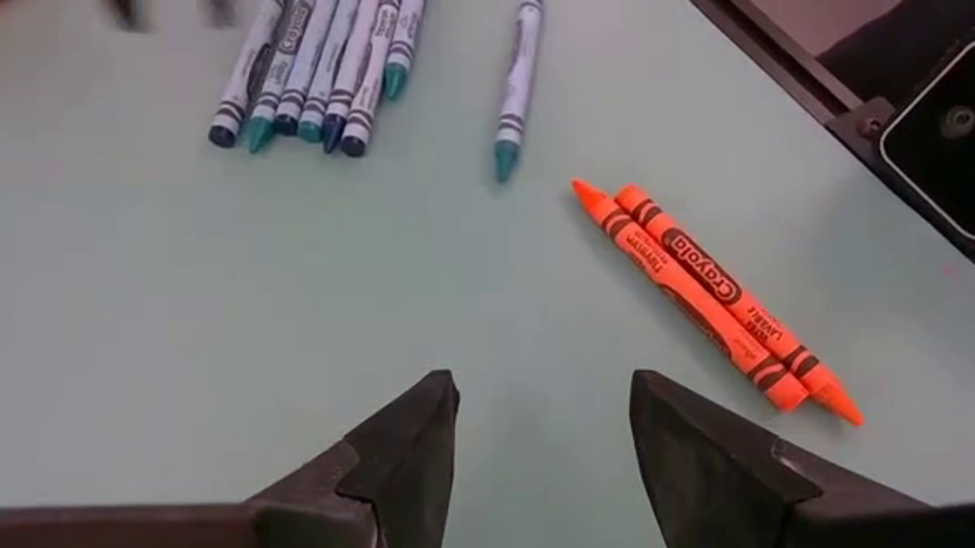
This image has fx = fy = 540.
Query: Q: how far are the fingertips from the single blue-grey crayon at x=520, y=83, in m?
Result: ~0.135 m
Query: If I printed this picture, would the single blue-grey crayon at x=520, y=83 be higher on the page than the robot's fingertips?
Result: yes
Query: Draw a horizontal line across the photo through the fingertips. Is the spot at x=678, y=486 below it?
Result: yes
